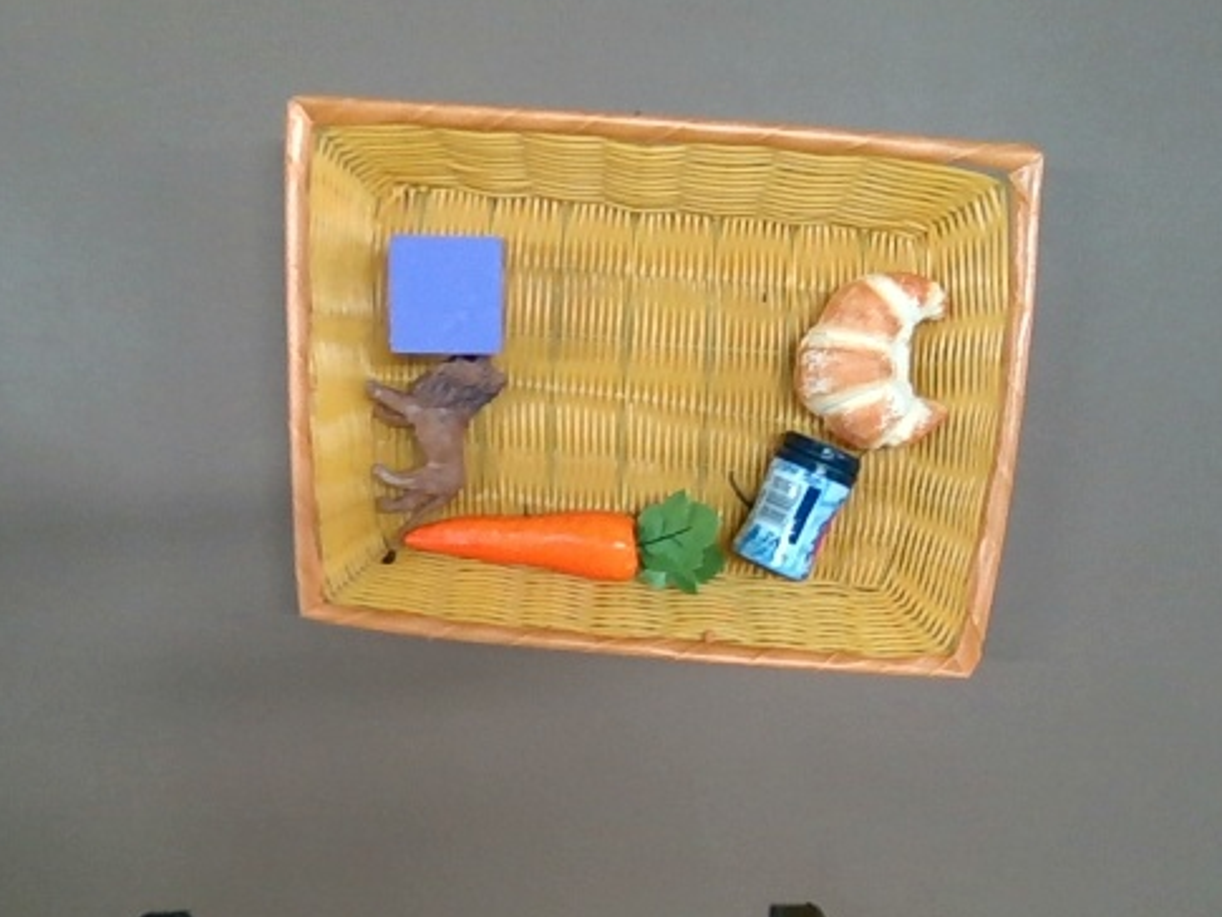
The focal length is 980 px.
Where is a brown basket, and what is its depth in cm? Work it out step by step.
Position in the image: (676, 248)
Opposite edges: (290, 363), (1019, 411)
Size in pixels = √((1019 − 290)² + (411 − 363)²) = 731 px
Actual size ≈ 39.1 cm
Distance from the camera = focal length × actual size ÷ size in pixels = 980 × 39.1 ÷ 731 = 52.4 cm
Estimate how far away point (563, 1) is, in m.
0.544
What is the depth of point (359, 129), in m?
0.505
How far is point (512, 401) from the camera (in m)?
0.586
